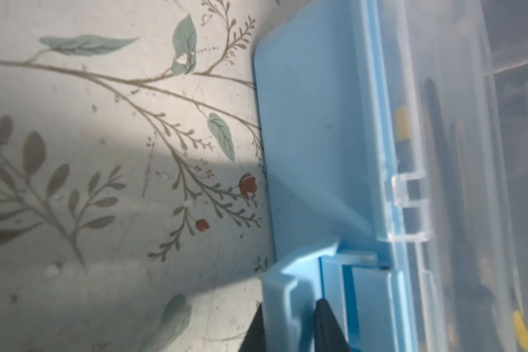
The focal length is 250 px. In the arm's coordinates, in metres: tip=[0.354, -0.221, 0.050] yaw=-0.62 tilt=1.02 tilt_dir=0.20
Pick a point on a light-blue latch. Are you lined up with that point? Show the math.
Light-blue latch: at (294, 287)
Where the gripper would land if lowered straight down: (233, 299)
Gap right in the image: about -0.015 m (measured parallel to the ground, though from here the point appears right of the landing spot)
Gap up in the image: about 0.015 m
Image right, in the arm's axes = (cos(yaw), sin(yaw)) = (cos(-0.62), sin(-0.62)) = (0.814, -0.581)
Image up, in the arm's axes = (-sin(yaw), cos(yaw)) = (0.581, 0.814)
Move = gap right * image right + gap up * image up = -0.015 * (0.814, -0.581) + 0.015 * (0.581, 0.814) = (-0.003, 0.021) m
Goal = tip + move = (0.354, -0.221) + (-0.003, 0.021) = (0.351, -0.200) m
Distance to move = sqrt((-0.003)^2 + 0.021^2) = 0.021 m
Lined up (within 0.02 m)? 0.021 >= 0.02, so no
